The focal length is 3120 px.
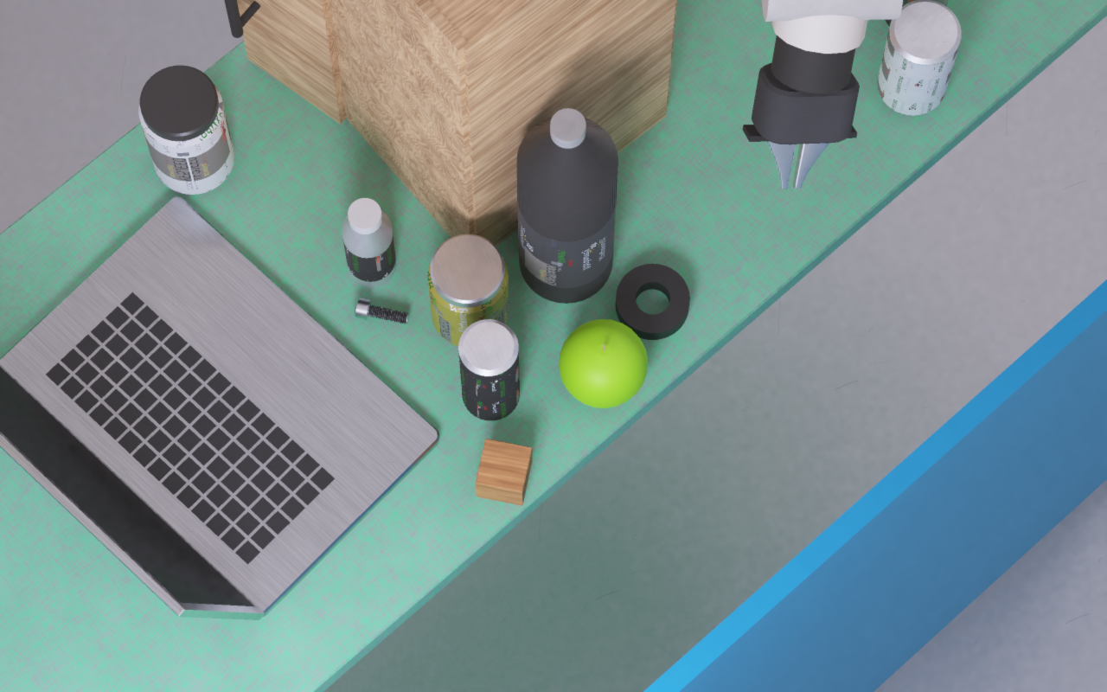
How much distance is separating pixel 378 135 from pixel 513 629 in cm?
96.0

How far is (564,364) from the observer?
2819mm

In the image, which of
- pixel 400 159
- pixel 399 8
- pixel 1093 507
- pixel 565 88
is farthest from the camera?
pixel 1093 507

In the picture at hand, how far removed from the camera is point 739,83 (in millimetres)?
2974

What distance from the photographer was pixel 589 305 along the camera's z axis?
289.7cm

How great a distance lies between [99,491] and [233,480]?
0.15 m

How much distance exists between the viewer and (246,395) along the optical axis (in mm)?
2854

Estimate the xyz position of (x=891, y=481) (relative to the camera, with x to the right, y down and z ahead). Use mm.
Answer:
(289, 116, 2671)

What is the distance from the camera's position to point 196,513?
2.81m

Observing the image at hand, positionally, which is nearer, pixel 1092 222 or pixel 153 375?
pixel 153 375

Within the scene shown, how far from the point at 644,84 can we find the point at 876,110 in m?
0.25

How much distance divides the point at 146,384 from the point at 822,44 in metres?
0.70

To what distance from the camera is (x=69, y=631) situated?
2791 mm

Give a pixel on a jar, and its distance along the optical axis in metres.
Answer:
(186, 130), 2.807 metres

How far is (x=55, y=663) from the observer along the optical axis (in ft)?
9.12

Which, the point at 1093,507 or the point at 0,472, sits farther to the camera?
the point at 1093,507

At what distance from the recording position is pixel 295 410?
2849mm

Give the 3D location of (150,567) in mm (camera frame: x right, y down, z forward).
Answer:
(-338, 185, 2617)
